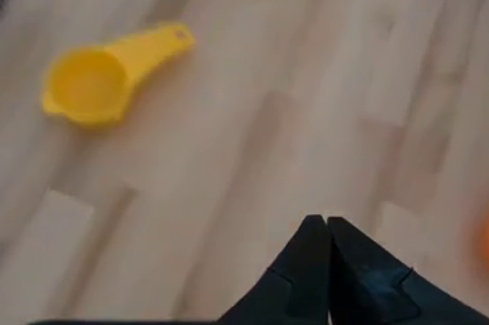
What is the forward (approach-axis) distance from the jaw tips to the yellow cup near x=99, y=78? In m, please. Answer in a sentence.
The forward offset of the yellow cup near x=99, y=78 from the gripper's fingertips along the approach axis is 0.281 m.

